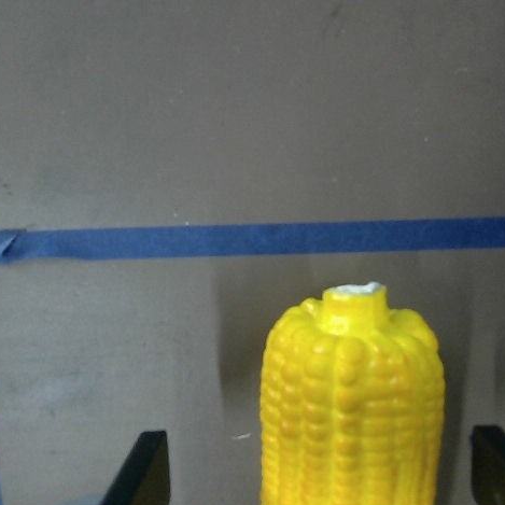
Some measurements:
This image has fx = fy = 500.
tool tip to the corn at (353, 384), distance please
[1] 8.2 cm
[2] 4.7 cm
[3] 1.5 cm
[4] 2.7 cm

2

